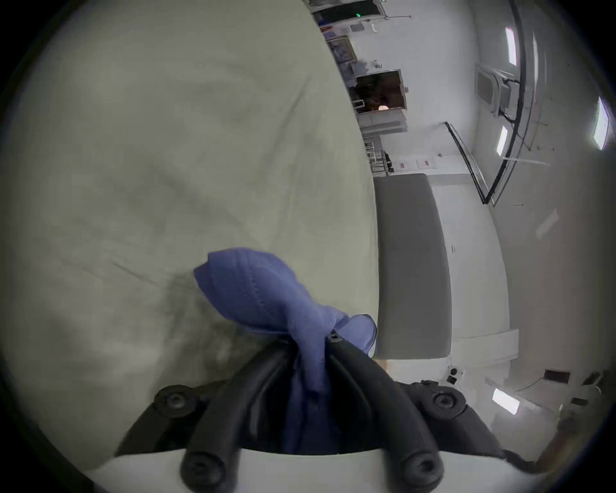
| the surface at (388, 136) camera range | 6.3 m |
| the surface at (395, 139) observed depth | 6.4 m |
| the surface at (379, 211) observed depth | 1.4 m |
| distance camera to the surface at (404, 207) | 1.3 m |
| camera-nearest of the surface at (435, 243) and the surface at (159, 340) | the surface at (159, 340) |
